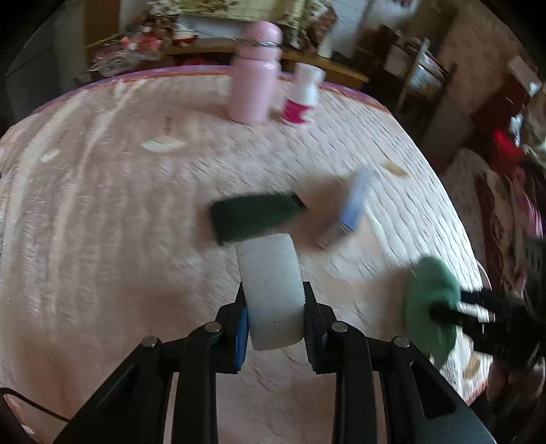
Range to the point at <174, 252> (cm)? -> The camera's distance to the point at <174, 252> comes out to 17.6 centimetres.
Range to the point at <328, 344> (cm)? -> The camera's distance to the point at <328, 344> comes out to 7.2 centimetres.
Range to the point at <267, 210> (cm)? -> The camera's distance to the point at <267, 210> comes out to 19.5 centimetres.
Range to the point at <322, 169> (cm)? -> The camera's distance to the point at <322, 169> comes out to 27.3 centimetres.
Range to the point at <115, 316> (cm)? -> The camera's distance to the point at <115, 316> comes out to 13.4 centimetres.
